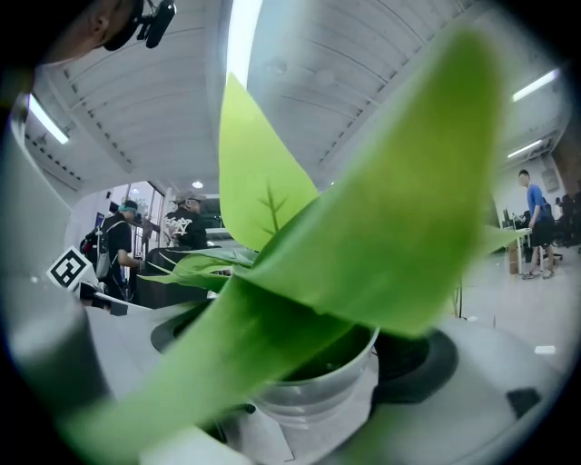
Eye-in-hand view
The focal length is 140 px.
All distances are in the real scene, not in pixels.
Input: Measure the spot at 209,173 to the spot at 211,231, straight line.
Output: Roughly 5.6 feet.
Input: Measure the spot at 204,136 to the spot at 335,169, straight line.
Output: Roughly 8.8 feet.
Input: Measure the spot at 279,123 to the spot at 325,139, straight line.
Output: Roughly 2.8 feet.
